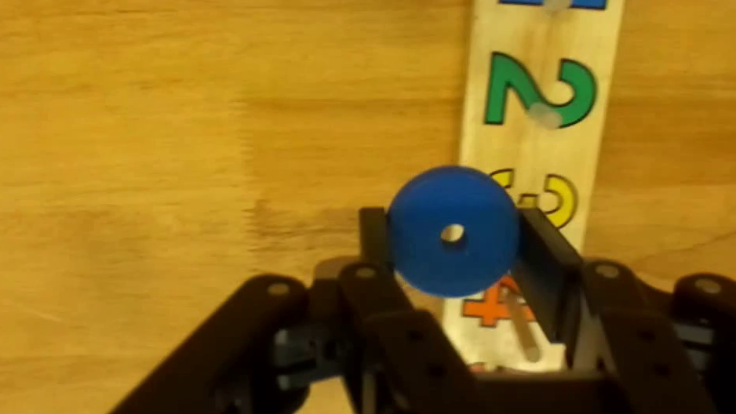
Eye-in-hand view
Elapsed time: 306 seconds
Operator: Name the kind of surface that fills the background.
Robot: It is a wooden surface with a yellowish-brown grain.
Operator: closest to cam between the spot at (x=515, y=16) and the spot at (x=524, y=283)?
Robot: Pretty sure it's the spot at (x=524, y=283).
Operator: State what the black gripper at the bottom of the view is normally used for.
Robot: It is used for grasping and moving objects.
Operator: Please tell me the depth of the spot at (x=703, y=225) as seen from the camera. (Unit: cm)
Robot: Somewhere near 24.9 centimetres.
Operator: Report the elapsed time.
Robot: 306 seconds
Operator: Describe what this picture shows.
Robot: A black gripper holds a round blue piece with a hole in its center above a light wooden strip with colorful numbers and pegs, on a wooden surface.
